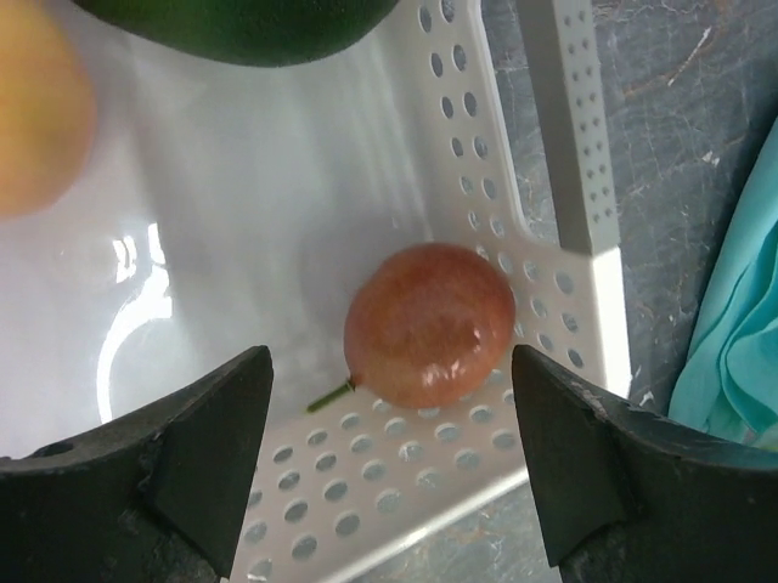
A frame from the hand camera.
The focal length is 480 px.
(1) Would the pink fruit at (428, 327) go between two walls 0.03 m apart?
Solution: no
(2) the pink fruit at (428, 327) vs the yellow fruit at (37, 109), which is further away
Solution: the pink fruit
(3) How far does the camera sit from the basket?
Solution: about 0.177 m
